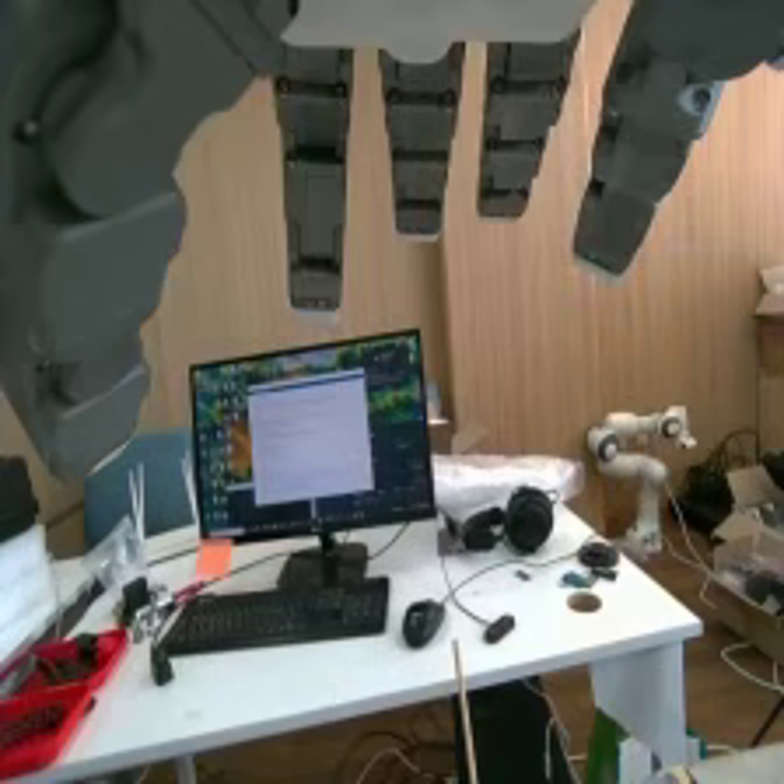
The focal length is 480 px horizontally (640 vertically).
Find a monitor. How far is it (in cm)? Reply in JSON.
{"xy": [316, 439], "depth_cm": 107.8}
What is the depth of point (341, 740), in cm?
168.2
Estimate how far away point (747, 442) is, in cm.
296.4
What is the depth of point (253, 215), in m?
2.746
